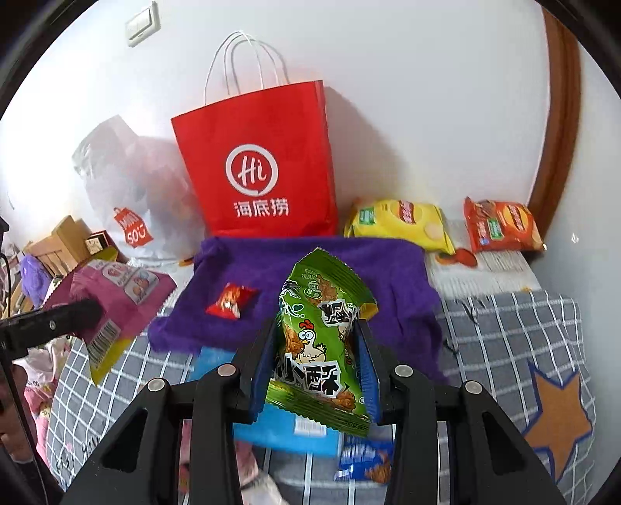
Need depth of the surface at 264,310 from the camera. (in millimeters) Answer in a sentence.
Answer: The depth is 326 mm.
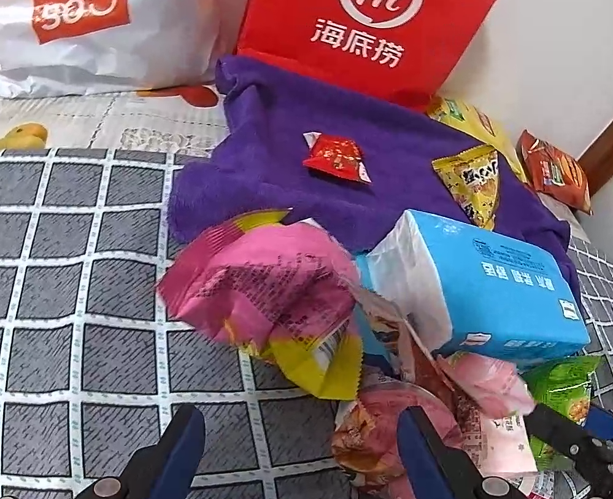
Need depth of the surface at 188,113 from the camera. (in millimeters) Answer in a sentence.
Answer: The depth is 318 mm.
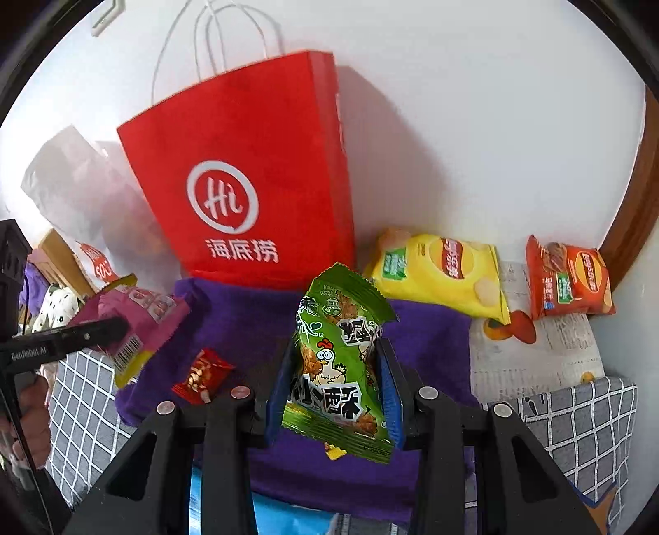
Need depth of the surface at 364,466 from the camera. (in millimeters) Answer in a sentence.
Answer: The depth is 178 mm.
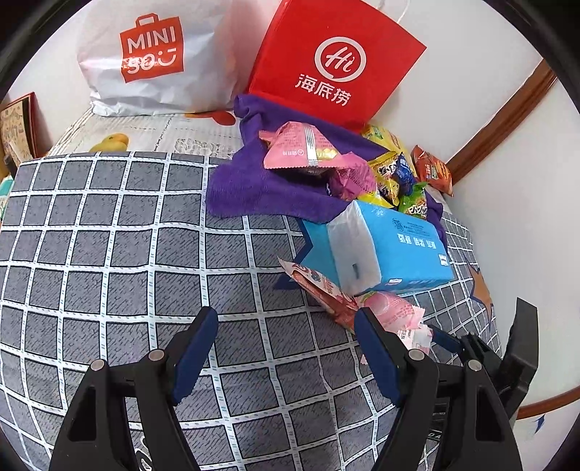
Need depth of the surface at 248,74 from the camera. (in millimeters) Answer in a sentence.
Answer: The depth is 293 mm.
